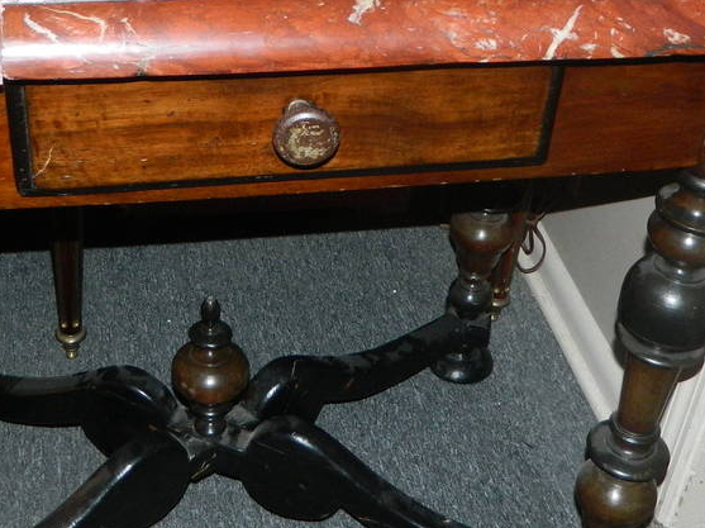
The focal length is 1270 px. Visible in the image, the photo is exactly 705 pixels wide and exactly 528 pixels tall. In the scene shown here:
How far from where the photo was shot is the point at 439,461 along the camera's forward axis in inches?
64.9

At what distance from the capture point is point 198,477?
1.34 meters

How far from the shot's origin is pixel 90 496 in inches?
51.0

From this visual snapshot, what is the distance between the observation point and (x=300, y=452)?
51.7 inches

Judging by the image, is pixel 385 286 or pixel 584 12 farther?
pixel 385 286

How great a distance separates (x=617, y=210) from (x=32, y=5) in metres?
1.05

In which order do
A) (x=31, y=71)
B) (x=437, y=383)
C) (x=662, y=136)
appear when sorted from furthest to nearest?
(x=437, y=383)
(x=662, y=136)
(x=31, y=71)

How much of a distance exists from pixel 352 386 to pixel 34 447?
1.36 ft

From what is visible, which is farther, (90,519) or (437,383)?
(437,383)

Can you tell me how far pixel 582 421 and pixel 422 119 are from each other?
0.90 metres

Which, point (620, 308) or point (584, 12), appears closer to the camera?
point (584, 12)

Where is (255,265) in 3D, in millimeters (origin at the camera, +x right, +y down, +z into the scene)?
(-150, 1, 1940)

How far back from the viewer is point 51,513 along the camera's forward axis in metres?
1.35

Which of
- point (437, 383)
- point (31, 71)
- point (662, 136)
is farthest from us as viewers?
point (437, 383)

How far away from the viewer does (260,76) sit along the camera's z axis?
87 cm

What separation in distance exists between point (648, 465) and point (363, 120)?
53cm

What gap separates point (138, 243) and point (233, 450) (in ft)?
2.27

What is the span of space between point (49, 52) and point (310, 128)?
0.20m

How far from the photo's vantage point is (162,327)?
71.0 inches

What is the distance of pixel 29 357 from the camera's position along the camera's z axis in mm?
1735

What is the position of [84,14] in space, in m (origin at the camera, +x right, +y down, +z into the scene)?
(-0.17, -0.16, 0.79)

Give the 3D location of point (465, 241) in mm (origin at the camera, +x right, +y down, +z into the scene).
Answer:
(144, -30, 1647)

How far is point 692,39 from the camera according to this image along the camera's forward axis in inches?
34.1
